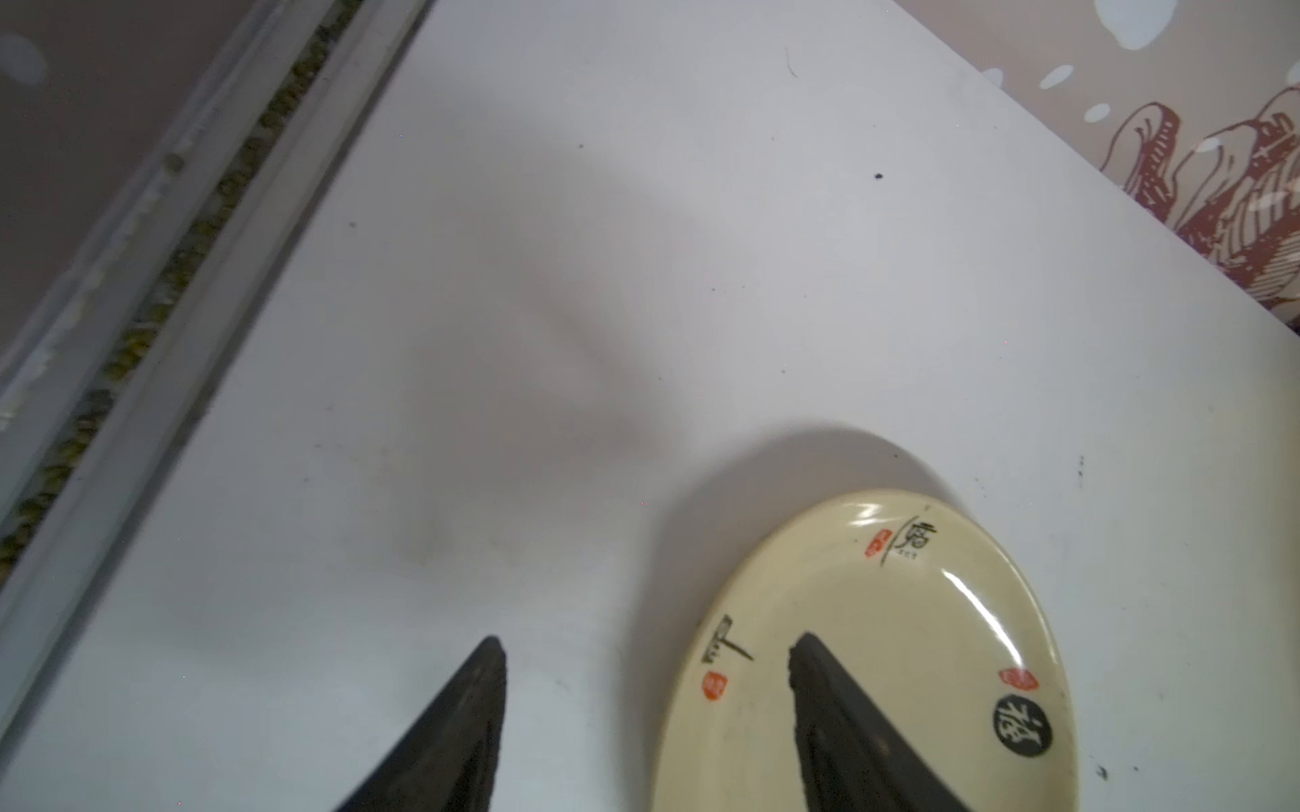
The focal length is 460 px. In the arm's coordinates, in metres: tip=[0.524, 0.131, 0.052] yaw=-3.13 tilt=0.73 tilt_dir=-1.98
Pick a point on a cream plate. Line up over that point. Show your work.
Cream plate: pixel (882, 573)
Where the gripper would land: (606, 615)
Gap right in the picture ~ 0.092 m
Gap up in the picture ~ 0.007 m
Picture right, in the arm's axes = (cos(yaw), sin(yaw)) = (cos(-3.13), sin(-3.13)) = (-1.000, -0.012)
Picture up, in the arm's axes = (-sin(yaw), cos(yaw)) = (0.012, -1.000)
Move = gap right * picture right + gap up * picture up = 0.092 * (-1.000, -0.012) + 0.007 * (0.012, -1.000) = (-0.092, -0.008) m
New position = tip + move = (0.524, 0.131) + (-0.092, -0.008) = (0.432, 0.123) m
Length of the move = sqrt((-0.092)**2 + (-0.008)**2) = 0.092 m
Lined up to begin with (within 0.02 m)? 0.092 >= 0.02, so no
